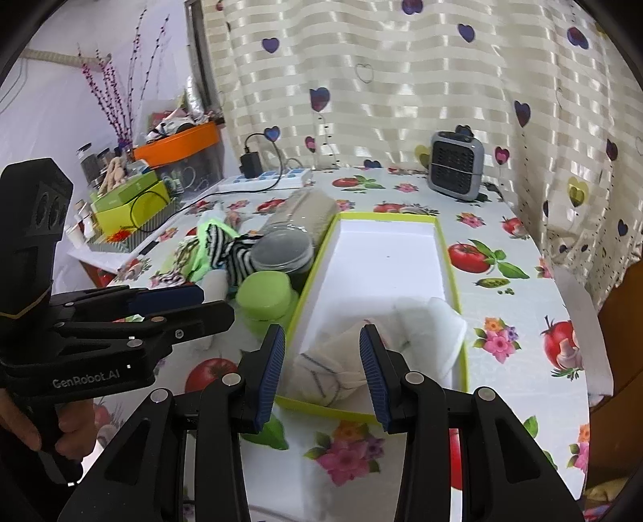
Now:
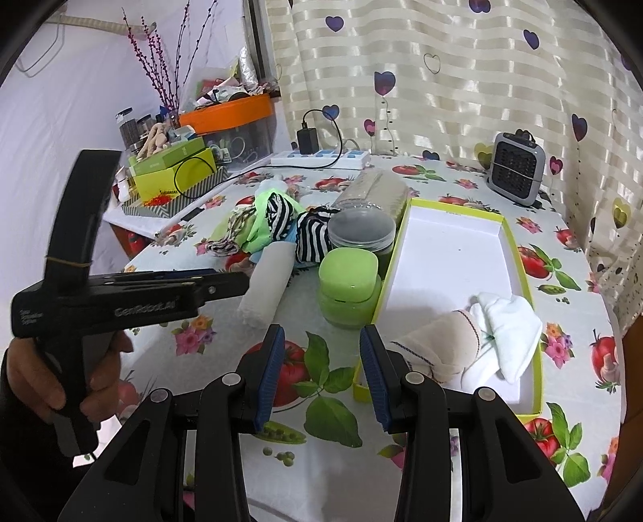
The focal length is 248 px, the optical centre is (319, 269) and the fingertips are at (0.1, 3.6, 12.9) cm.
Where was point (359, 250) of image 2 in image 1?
[273, 272]
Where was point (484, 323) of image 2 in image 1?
[401, 328]
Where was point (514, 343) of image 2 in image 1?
[432, 347]
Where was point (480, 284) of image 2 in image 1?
[407, 287]
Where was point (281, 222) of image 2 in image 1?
[216, 252]
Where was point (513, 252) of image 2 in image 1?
[443, 252]
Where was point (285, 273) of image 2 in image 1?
[219, 299]
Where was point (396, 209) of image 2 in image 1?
[320, 226]
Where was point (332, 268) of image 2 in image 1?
[250, 292]
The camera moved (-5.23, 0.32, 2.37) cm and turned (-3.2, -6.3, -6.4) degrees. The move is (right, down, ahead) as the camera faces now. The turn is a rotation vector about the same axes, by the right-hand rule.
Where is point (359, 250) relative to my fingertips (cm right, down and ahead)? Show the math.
In image 1: (273, 272)
Lens distortion: small
Without the rotation = (273, 272) rotated by (3.2, 6.3, 6.4) degrees = (301, 255)
Shift in x = 301 - 359 = -58 px
Pixels from centre = 301 - 319 = -18 px
Depth = (focal length · move right - pixels from centre · move ahead) / shift = (248 · (-5.23) - (-18) · 2.37) / (-58) = (-1297.04 - (-42.66)) / (-58) = -1254.38 / (-58) = 21.6 cm
Right of the camera = (x - centre x) · depth / focal length = (359 - 319) · 21.6 / 248 = 3.5 cm
Down from the camera = (y - centre y) · depth / focal length = (250 - 269) · 21.6 / 248 = -1.7 cm
Offset = (right, down, depth) - fingertips = (3.5, -1.7, 21.6) - (0.1, 3.6, 12.9) = (3.4, -5.3, 8.7) cm
Between the fingers? no
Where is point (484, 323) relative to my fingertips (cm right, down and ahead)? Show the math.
In image 1: (401, 328)
Lens distortion: too large to triangulate
Depth ≈ 17.0 cm
Right of the camera ≈ 13.8 cm
Down from the camera ≈ 4.5 cm
Offset = (right, down, depth) - fingertips = (13.8, 4.5, 17.0) - (0.1, 3.6, 12.9) = (13.7, 0.9, 4.1) cm
Between the fingers? no
